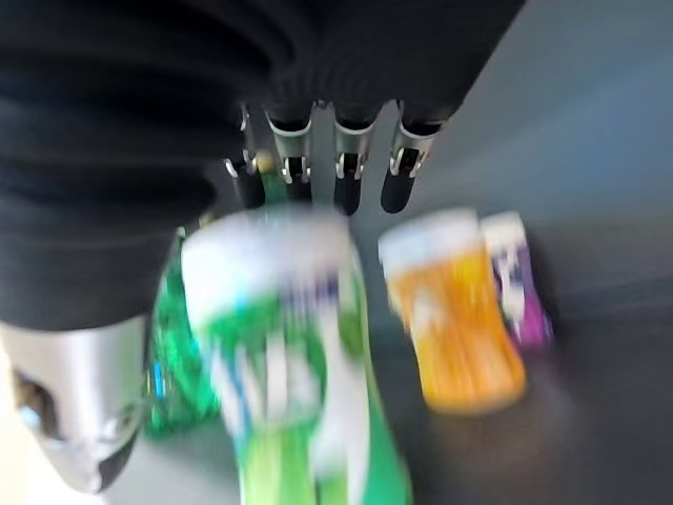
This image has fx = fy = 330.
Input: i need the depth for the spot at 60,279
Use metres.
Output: 0.071 m
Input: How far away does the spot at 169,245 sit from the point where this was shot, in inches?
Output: 3.1 in
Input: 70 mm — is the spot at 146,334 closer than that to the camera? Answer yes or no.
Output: No
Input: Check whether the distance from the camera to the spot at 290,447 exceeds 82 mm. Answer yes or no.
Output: Yes
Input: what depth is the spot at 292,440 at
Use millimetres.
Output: 107 mm
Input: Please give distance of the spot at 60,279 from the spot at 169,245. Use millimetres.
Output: 23 mm
